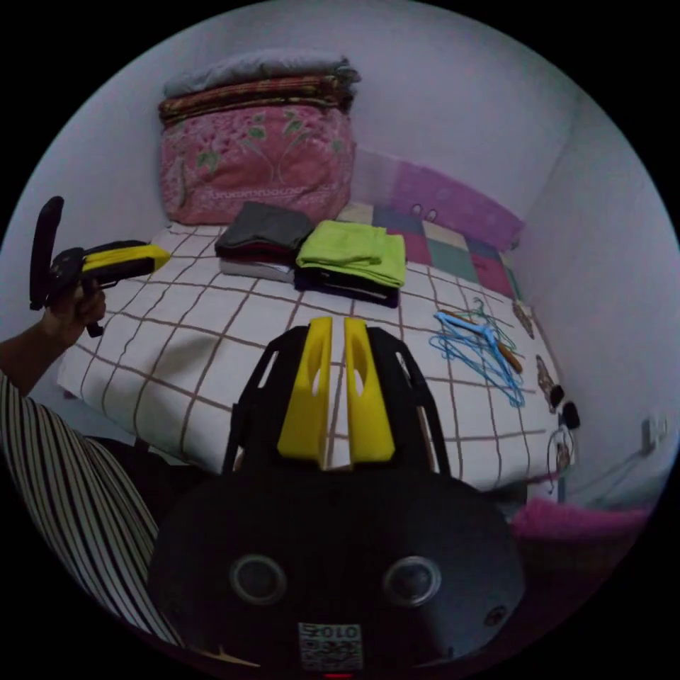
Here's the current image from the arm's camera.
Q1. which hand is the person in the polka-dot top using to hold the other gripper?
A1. The top is striped rather than polka-dot, and the visible hand holding the other gripper is at the left of the view.

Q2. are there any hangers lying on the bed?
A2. Yes, a few hangers are piled on the right side of the bed.

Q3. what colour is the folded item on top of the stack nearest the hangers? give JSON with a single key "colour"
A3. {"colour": "lime green"}

Q4. So how far away from us is the grey garment located at (x=265, y=227) in this picture? (in cm) Just the number.
A4. 47.3

